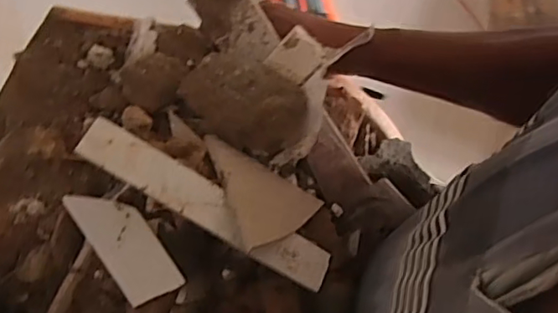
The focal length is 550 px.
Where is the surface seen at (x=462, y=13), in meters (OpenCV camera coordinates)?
(0.503, -0.391, 1.516)

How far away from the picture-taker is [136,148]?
41.9 cm

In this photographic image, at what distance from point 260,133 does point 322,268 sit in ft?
0.406

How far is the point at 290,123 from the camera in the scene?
467 mm

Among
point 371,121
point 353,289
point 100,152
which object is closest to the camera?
point 100,152

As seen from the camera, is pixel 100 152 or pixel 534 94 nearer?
pixel 100 152

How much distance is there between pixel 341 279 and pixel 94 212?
20.6cm

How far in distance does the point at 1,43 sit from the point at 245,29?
1.369 metres

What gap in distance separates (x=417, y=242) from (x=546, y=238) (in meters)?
0.143

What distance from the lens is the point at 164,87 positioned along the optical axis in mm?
471

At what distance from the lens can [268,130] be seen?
469 mm

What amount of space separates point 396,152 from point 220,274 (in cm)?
23.0

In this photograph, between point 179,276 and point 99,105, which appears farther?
point 99,105

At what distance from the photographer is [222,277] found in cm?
45.3

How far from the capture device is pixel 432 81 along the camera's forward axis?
492mm

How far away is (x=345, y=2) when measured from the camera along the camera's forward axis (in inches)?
61.67

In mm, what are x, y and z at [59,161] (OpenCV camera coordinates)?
(-185, 5, 465)

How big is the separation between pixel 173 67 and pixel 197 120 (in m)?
0.051

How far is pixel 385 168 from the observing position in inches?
22.65

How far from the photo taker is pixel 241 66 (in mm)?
463

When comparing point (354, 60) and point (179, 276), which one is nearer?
point (179, 276)

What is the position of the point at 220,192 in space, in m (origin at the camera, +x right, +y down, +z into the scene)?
(-0.046, 0.028, 0.438)

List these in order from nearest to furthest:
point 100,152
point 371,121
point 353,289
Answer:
point 100,152, point 353,289, point 371,121
